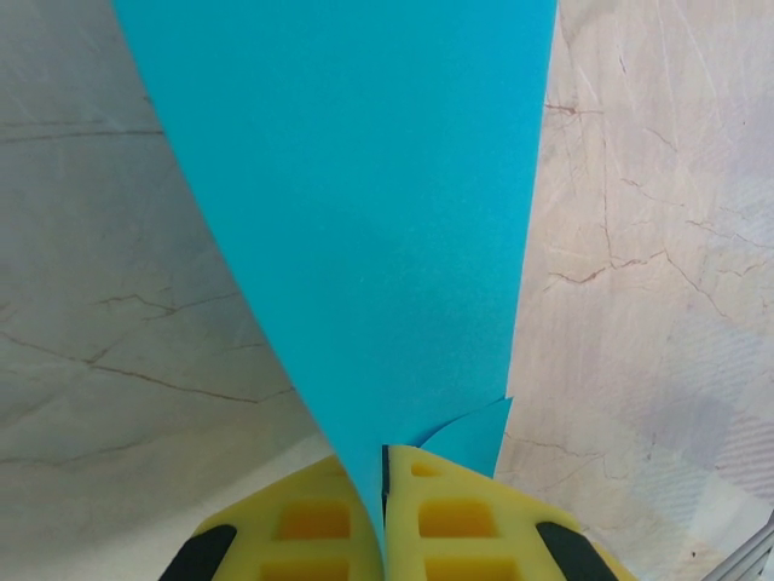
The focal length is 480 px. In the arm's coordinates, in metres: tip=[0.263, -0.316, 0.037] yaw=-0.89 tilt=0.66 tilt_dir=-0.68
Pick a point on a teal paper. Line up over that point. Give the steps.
Teal paper: at (353, 138)
Spot straight below the gripper: (337, 430)
Error right in the image ~ 0.006 m
Error up in the image ~ 0.062 m
Image right, in the arm's axes = (cos(yaw), sin(yaw)) = (cos(-0.89), sin(-0.89)) = (0.629, -0.777)
Image up, in the arm's axes = (-sin(yaw), cos(yaw)) = (0.777, 0.629)
Move = error right * image right + error up * image up = 0.006 * (0.629, -0.777) + 0.062 * (0.777, 0.629) = (0.052, 0.034) m
Goal = tip + move = (0.263, -0.316) + (0.052, 0.034) = (0.315, -0.282) m
Length of the move = sqrt(0.052**2 + 0.034**2) = 0.062 m
Lined up before the move (within 0.02 m)? 0.062 >= 0.02, so no
